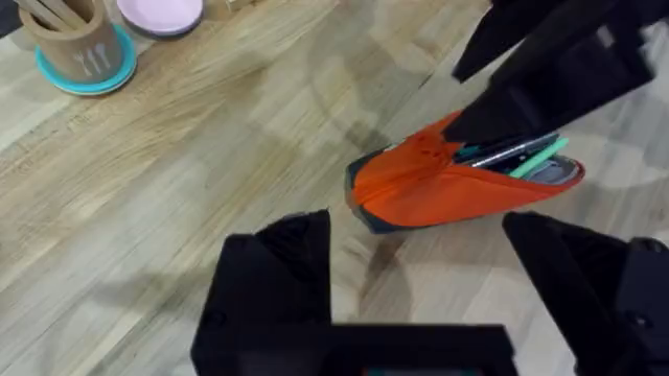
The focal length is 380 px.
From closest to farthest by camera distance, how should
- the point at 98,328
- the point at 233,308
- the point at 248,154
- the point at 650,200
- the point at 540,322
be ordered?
the point at 233,308 < the point at 98,328 < the point at 248,154 < the point at 540,322 < the point at 650,200

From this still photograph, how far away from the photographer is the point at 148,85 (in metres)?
0.365

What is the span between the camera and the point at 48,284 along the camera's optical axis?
11.77 inches

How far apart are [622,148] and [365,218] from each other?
1.232 feet

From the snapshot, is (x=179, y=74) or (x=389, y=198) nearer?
(x=389, y=198)

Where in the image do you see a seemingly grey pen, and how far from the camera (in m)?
(512, 153), 0.385 m

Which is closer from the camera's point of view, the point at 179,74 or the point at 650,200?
the point at 179,74

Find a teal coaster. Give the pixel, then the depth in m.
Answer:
[128, 57], 0.353 m

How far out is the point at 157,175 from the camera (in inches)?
13.50

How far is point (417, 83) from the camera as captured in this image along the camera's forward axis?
1.461 feet

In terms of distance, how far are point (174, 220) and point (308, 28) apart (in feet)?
0.842

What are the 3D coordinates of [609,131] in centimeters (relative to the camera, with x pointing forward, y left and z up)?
(50.1, -36.6, 8.0)

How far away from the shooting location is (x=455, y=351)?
8.2cm

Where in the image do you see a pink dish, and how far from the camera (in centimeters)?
[160,15], 37.8 centimeters

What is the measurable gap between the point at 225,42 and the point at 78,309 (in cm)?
28.2

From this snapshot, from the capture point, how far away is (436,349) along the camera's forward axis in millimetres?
83

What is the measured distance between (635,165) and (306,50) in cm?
44.5

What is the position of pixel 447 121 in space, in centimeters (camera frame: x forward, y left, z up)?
(33.7, -10.3, 6.2)

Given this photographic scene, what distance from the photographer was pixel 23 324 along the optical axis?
0.944ft

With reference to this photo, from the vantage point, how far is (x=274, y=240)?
0.139m
